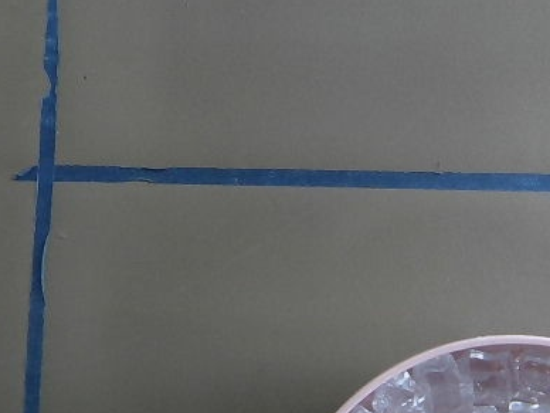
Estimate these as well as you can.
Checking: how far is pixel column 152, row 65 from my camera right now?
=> About 39.2 centimetres.
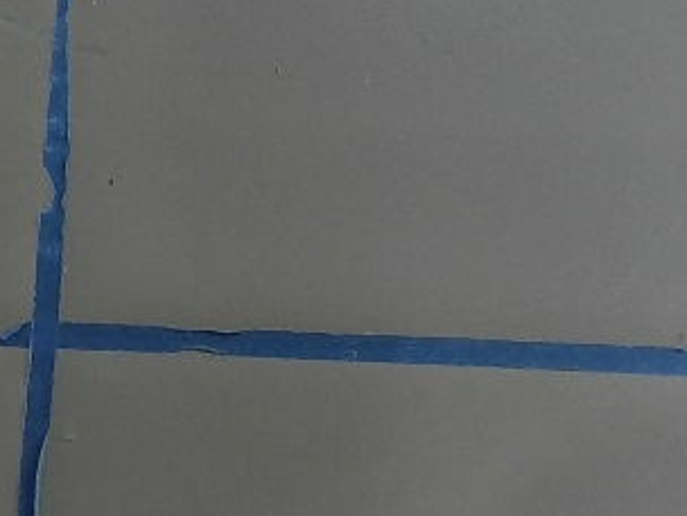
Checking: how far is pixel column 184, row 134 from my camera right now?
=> About 39.1 centimetres.
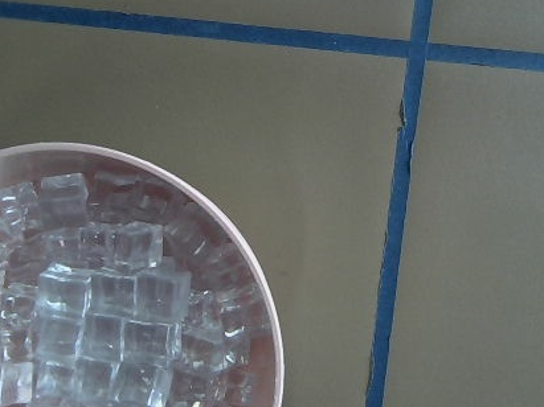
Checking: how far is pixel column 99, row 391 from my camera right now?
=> About 32.8 centimetres.
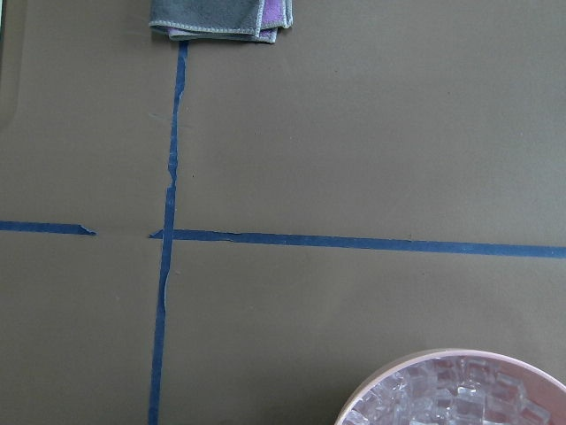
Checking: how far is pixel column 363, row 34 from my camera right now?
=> About 39.9 centimetres.
